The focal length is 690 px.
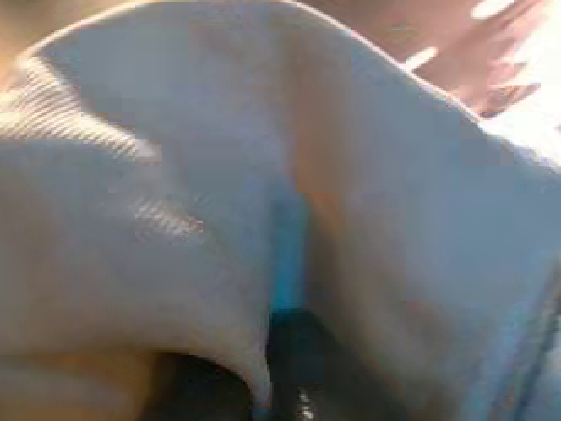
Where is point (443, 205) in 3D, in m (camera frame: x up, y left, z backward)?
(0.000, -0.022, -0.097)

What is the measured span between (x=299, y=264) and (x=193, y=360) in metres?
0.027

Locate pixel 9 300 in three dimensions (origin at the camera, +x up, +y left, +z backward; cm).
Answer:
(-1.1, 3.4, -8.3)

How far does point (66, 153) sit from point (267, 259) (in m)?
0.030

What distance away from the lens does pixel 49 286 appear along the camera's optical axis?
0.082 metres

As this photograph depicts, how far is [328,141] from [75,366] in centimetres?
4.9

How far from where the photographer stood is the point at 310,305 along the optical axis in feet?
0.321

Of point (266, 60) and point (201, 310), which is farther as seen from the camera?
point (266, 60)

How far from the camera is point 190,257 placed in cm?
8.2

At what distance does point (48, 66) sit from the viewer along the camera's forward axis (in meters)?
0.102

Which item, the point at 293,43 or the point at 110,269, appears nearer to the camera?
the point at 110,269

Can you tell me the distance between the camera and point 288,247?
0.098m

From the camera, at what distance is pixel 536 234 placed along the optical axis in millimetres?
99

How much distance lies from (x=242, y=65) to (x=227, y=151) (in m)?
0.016

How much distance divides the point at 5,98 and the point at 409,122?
0.060 m

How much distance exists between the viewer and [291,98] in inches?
4.15

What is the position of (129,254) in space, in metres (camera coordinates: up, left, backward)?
(-0.005, 0.018, -0.081)

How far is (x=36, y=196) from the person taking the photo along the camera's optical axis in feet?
0.281

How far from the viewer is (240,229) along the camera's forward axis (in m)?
0.090
